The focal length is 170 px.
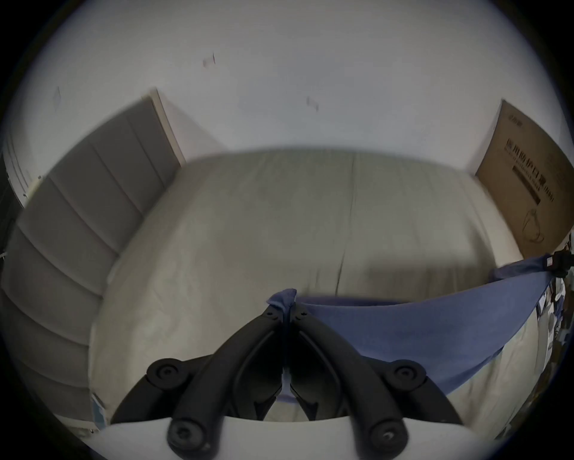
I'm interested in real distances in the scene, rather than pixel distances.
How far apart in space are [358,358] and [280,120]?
0.648 metres

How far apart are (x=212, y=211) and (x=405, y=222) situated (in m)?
0.450

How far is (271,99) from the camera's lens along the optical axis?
18.18 inches

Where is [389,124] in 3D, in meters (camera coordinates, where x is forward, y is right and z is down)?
(0.466, 0.372, -0.388)

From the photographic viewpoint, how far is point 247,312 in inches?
9.40

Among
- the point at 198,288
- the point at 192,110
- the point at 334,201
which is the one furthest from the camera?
the point at 192,110

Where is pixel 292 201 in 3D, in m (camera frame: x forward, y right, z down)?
(0.380, 0.011, -0.065)

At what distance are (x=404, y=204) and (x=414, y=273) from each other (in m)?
0.186

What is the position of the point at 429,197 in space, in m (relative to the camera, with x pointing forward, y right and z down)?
(0.365, 0.403, -0.095)

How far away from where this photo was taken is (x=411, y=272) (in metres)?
0.251

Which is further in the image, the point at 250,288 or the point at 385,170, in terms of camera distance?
the point at 385,170

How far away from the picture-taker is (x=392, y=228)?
31.2cm

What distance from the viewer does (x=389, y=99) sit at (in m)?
0.394

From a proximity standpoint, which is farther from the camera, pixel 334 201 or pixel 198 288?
pixel 334 201

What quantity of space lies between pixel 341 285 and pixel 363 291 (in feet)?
0.126

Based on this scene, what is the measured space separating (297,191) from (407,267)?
0.290 metres

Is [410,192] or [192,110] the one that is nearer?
[410,192]

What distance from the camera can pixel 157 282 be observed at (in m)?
0.276

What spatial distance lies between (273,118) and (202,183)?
13.06 inches

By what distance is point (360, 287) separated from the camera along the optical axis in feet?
0.815

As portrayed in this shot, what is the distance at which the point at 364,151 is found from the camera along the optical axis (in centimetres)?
51.6

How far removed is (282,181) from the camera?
43.2 cm

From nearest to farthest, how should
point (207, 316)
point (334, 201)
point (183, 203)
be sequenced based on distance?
point (207, 316) → point (334, 201) → point (183, 203)
